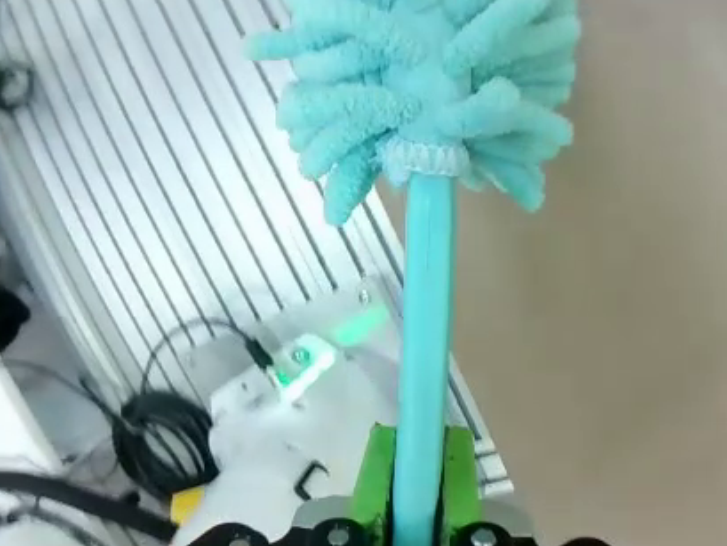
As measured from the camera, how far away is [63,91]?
0.535 meters

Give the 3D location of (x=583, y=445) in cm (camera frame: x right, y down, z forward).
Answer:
(13.2, 10.3, 36.3)

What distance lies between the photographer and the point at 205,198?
0.518m

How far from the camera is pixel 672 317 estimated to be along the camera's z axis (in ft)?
1.030

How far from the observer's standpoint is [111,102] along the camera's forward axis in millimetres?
519

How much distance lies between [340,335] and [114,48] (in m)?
0.307

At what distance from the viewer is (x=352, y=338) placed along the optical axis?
0.517 meters

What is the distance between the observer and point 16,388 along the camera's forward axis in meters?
0.640

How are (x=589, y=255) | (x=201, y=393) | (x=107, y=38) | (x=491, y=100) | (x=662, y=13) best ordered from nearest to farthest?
(x=491, y=100) → (x=662, y=13) → (x=589, y=255) → (x=107, y=38) → (x=201, y=393)

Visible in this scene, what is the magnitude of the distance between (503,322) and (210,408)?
0.336 m

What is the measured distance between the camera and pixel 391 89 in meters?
0.114

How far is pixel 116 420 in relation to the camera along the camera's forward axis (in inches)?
25.82

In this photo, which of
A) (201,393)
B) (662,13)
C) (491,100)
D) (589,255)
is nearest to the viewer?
(491,100)

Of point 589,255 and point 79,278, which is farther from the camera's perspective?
point 79,278

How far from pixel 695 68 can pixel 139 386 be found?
574mm

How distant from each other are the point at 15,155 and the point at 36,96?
0.075 meters

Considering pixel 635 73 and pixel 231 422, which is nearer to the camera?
pixel 635 73

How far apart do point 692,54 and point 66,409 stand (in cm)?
68.9

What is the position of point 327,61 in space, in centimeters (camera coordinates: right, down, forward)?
(-0.7, -3.9, 11.5)

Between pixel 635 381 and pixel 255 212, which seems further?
pixel 255 212

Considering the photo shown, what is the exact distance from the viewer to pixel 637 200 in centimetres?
30.2

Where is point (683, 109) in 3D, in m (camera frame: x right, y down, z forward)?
(0.152, -0.078, 0.277)

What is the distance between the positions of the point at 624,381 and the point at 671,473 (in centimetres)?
7.0
